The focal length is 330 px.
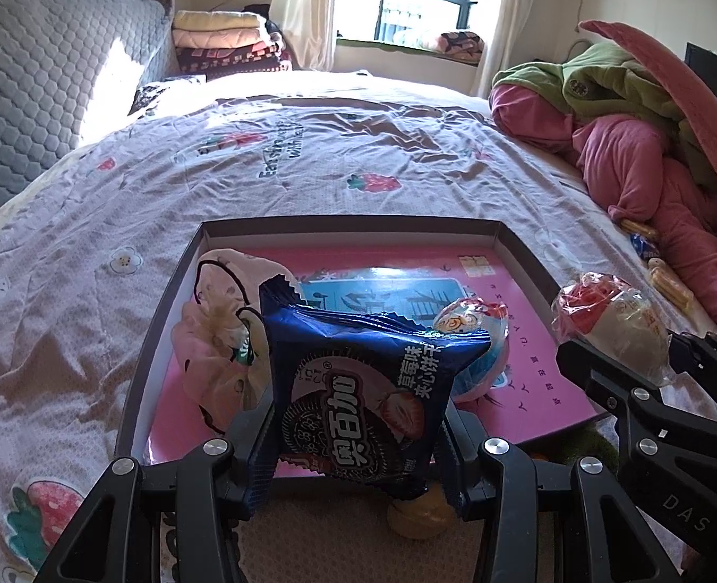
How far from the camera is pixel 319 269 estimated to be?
0.924 ft

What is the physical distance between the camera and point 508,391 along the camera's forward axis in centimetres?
19.4

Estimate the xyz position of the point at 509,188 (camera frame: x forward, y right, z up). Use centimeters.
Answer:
(47.0, 24.2, 16.6)

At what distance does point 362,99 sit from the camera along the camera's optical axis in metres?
0.735

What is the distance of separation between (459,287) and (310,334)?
213 mm

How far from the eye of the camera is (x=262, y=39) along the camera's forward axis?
132.5 cm

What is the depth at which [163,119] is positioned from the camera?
589 mm

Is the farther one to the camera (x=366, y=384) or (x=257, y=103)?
(x=257, y=103)

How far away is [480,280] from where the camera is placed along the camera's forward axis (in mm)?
284

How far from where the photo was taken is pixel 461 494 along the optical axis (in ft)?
0.215

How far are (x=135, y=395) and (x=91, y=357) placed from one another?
87 millimetres

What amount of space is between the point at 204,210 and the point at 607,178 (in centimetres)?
73.3

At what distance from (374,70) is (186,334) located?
9.303 feet

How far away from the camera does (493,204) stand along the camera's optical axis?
0.419m

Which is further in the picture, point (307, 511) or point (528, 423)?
point (528, 423)

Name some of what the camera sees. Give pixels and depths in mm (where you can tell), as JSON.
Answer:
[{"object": "black cord", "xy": [244, 283]}, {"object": "small round wrapped sweet", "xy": [471, 320], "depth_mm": 173}, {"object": "blue panel", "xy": [381, 288], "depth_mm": 267}, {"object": "bedsheet", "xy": [259, 168], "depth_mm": 424}, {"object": "box", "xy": [355, 224], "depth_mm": 305}, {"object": "dark blue cookie packet", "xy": [365, 391], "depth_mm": 87}]

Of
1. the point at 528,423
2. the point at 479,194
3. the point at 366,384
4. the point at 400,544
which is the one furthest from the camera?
the point at 479,194

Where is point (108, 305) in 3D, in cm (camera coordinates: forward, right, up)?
(22.0, -21.2, -1.0)
